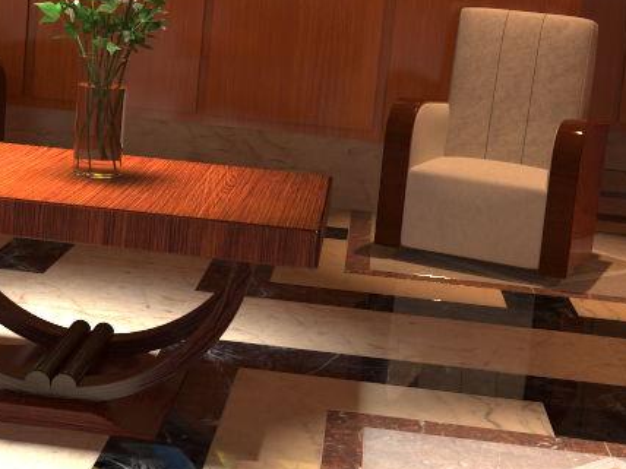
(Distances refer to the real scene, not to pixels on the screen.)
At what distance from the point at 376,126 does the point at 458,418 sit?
2656 millimetres

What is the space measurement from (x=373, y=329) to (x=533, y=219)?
103 centimetres

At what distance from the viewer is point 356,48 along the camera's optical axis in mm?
5688

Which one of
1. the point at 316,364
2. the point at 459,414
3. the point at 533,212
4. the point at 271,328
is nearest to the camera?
the point at 459,414

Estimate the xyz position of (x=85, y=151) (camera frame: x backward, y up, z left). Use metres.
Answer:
(-3.05, 0.20, 0.54)

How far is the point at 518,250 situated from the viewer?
479cm

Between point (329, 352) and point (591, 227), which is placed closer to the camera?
point (329, 352)

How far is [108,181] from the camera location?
9.96 feet

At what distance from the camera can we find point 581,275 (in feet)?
16.4

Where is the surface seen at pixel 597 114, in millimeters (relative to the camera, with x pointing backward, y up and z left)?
(-7862, 726, -1709)

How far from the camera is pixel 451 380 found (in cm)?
358

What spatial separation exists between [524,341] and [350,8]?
2138mm

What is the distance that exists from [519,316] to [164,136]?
7.07ft

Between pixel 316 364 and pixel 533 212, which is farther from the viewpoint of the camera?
pixel 533 212

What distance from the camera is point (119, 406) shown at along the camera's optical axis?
303cm

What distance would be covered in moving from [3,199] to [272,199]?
63cm

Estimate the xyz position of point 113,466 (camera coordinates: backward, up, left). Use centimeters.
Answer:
(-277, -49, 42)

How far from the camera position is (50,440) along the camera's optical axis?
2869 mm

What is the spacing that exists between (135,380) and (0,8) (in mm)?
3244

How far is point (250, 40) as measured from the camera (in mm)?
5701

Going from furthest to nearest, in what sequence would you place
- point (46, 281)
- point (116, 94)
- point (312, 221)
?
point (46, 281)
point (116, 94)
point (312, 221)

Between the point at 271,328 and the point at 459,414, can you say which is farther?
the point at 271,328

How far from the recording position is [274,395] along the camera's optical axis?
331cm
